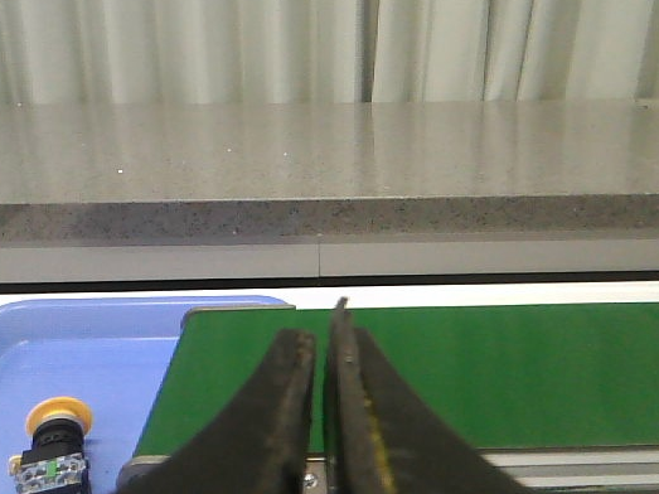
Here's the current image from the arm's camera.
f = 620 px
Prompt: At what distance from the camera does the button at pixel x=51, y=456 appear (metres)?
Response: It's roughly 0.357 m from the lens.

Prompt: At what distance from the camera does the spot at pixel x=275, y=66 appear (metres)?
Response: It's roughly 0.978 m from the lens.

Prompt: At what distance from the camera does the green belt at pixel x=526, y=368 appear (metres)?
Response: It's roughly 0.370 m from the lens.

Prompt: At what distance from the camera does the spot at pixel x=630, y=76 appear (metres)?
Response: It's roughly 0.998 m from the lens.

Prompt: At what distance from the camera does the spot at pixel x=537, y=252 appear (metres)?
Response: It's roughly 0.622 m from the lens.

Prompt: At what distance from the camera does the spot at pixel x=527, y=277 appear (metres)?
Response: It's roughly 0.635 m from the lens.

